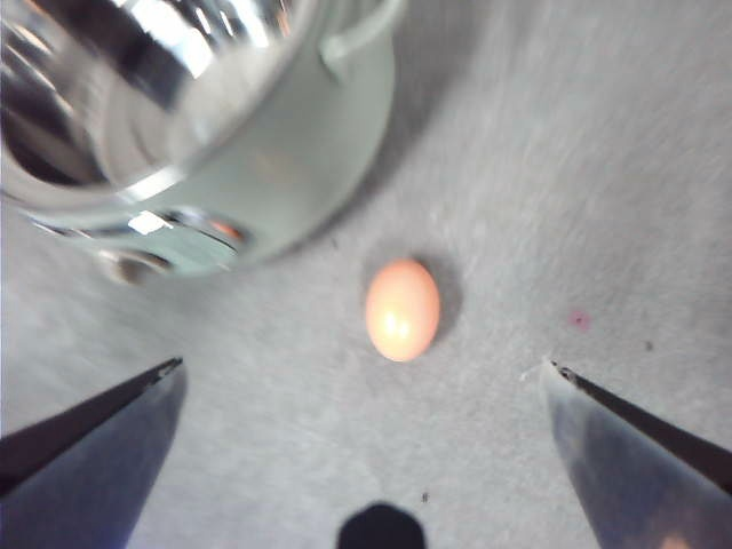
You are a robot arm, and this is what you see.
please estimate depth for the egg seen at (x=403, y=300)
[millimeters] It's about 288 millimeters away.
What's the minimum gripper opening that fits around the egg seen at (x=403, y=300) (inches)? About 1.7 inches.
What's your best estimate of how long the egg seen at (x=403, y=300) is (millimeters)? I'd say 59 millimeters.
